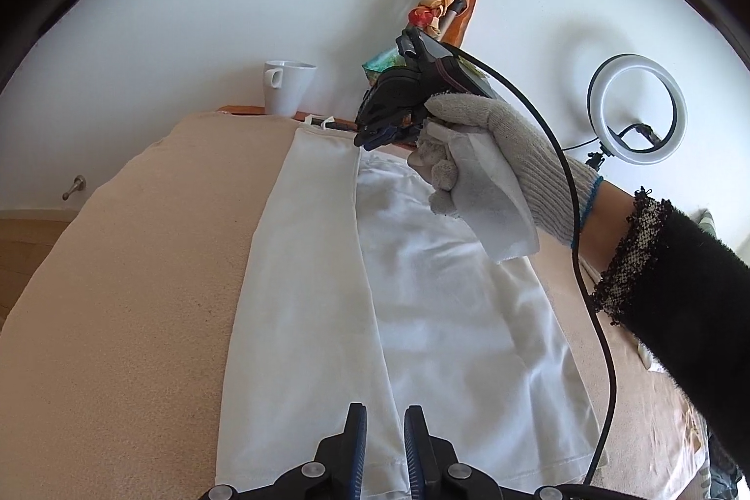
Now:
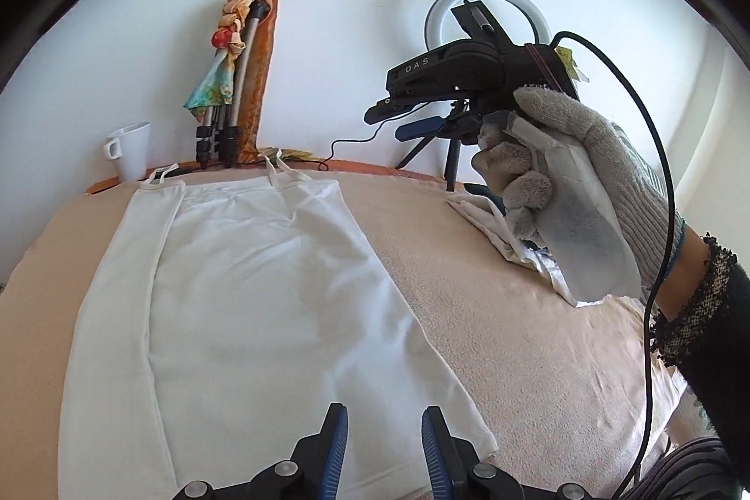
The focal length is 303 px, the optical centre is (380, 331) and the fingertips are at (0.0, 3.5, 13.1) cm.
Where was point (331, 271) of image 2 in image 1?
[516, 287]
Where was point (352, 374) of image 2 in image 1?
[538, 383]
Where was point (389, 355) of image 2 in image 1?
[555, 374]
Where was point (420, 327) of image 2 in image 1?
[572, 355]
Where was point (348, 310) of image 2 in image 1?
[534, 326]
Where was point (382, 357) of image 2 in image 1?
[552, 374]
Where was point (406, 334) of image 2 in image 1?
[564, 358]
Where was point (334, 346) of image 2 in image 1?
[526, 356]
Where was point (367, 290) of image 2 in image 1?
[542, 313]
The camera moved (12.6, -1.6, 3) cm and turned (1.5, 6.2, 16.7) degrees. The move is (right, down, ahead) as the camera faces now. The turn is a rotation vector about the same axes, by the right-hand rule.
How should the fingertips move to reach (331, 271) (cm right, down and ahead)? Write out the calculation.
Match in image 1: (516, 287)
Lens distortion: too large to triangulate
Depth ≈ 25.6 cm
Right of the camera = (x - centre x) * depth / focal length = (331 - 380) * 25.6 / 303 = -4.1 cm
Down from the camera = (y - centre y) * depth / focal length = (271 - 331) * 25.6 / 303 = -5.1 cm
From the fingertips = (right, down, depth) - fingertips = (-4.1, -5.1, 25.6) - (0.0, 3.5, 13.1) = (-4.1, -8.6, 12.5) cm
Between the fingers? no
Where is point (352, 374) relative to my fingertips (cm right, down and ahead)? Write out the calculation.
Match in image 1: (538, 383)
Lens distortion: too large to triangulate
Depth ≈ 19.5 cm
Right of the camera = (x - centre x) * depth / focal length = (352 - 380) * 19.5 / 303 = -1.8 cm
Down from the camera = (y - centre y) * depth / focal length = (374 - 331) * 19.5 / 303 = 2.8 cm
From the fingertips = (right, down, depth) - fingertips = (-1.8, 2.8, 19.5) - (0.0, 3.5, 13.1) = (-1.8, -0.7, 6.4) cm
Between the fingers? no
